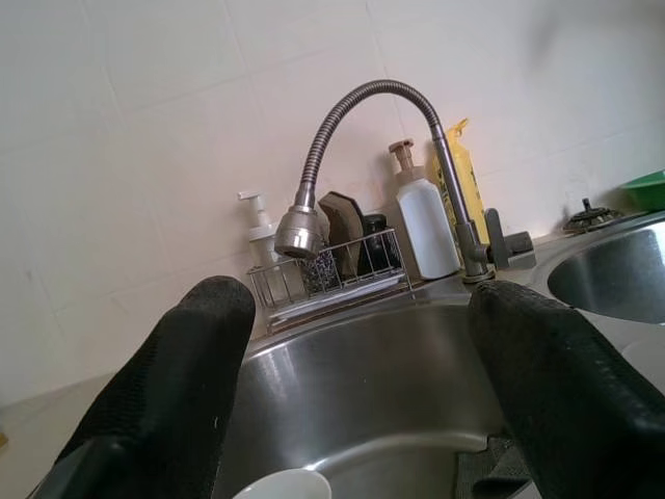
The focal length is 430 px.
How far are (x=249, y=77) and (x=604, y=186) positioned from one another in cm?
53.8

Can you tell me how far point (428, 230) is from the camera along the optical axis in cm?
54.6

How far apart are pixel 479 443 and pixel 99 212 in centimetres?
56.7

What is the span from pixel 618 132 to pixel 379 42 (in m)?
0.376

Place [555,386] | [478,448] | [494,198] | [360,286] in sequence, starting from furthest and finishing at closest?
[494,198]
[360,286]
[478,448]
[555,386]

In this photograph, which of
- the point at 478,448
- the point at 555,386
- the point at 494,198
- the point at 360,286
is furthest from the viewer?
the point at 494,198

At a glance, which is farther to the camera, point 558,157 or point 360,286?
point 558,157

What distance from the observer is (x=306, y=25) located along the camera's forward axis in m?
0.586

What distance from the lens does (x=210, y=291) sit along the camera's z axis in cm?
8.9

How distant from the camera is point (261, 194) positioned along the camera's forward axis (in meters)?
0.555

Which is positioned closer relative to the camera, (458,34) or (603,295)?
(603,295)

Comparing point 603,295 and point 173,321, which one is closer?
point 173,321

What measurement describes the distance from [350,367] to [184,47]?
484 mm

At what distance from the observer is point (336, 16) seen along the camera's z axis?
0.587 m

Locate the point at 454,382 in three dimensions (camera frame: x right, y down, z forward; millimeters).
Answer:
(131, 143, 465)

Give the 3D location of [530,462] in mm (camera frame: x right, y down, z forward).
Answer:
(36, 38, 77)

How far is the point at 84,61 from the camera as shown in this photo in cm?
57.4

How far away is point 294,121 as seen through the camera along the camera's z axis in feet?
1.941

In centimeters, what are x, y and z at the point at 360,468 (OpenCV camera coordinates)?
(2.8, 24.7, 48.1)

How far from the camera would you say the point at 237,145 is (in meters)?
0.590

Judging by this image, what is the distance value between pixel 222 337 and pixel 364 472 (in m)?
0.460

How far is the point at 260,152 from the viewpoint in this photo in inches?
23.28

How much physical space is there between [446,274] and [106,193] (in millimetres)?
478
